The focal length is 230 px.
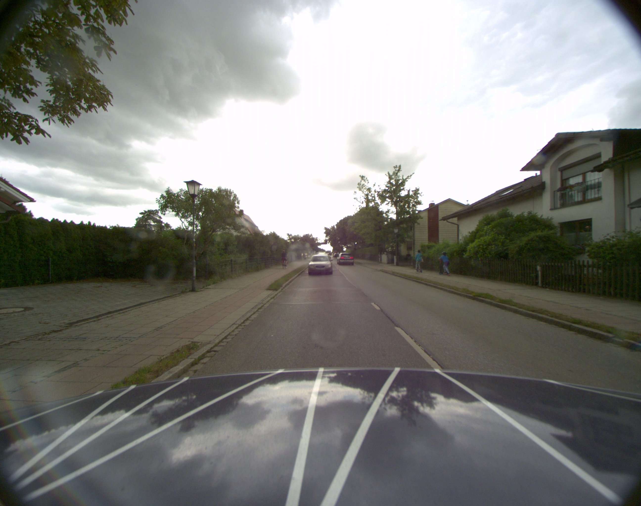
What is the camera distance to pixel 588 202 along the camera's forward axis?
34.4ft

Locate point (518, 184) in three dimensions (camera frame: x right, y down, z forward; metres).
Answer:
(16.17, -5.81, 18.46)

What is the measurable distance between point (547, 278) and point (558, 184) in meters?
7.28

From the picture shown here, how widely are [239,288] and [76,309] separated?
4.96 m

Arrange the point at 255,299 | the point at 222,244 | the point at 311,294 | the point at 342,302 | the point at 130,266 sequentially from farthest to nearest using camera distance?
the point at 222,244 → the point at 130,266 → the point at 311,294 → the point at 255,299 → the point at 342,302

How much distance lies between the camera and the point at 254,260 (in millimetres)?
18512

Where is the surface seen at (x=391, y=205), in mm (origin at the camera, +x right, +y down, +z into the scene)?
(10720, -7721, 34807)

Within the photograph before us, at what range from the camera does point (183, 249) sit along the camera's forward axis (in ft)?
39.7

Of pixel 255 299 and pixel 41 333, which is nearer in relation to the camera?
pixel 41 333

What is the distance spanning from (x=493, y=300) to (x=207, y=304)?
885 centimetres

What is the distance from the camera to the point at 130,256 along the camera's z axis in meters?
11.5

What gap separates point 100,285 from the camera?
9798 mm

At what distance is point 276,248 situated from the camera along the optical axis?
25.9 m

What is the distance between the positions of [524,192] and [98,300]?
2008 cm

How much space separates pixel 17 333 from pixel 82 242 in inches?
347

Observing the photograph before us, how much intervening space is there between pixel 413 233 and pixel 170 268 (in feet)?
96.7

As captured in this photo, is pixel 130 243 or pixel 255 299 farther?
pixel 130 243

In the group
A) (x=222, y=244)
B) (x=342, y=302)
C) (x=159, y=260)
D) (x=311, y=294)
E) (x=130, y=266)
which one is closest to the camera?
(x=342, y=302)

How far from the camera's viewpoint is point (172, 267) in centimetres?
1172

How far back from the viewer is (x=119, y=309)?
6.36 metres

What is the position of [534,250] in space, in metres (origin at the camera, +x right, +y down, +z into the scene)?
(8.19, -0.18, 8.68)

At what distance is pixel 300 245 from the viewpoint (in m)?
42.0

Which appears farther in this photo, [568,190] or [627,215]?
[568,190]
